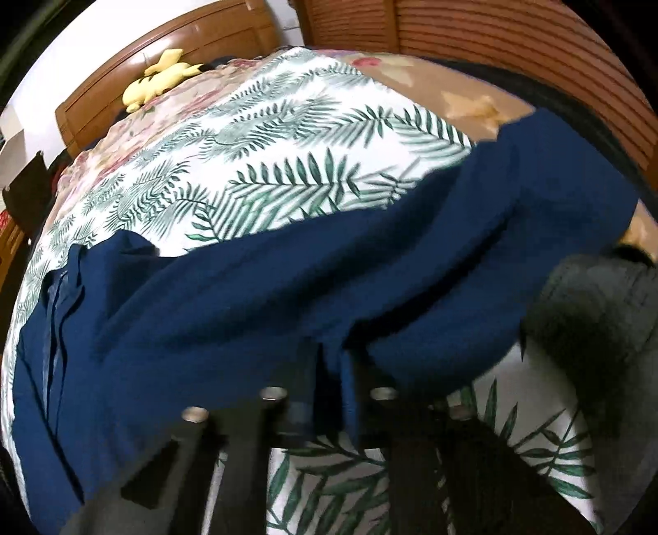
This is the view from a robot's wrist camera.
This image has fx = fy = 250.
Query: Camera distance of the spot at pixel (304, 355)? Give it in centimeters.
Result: 10.0
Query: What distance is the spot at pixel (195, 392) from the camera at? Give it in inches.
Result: 4.3
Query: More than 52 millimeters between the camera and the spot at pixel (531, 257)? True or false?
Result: true
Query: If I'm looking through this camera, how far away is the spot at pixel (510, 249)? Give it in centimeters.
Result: 12.2
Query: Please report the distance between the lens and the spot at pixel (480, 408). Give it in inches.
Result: 3.8
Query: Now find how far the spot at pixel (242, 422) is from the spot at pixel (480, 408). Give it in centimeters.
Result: 10.7
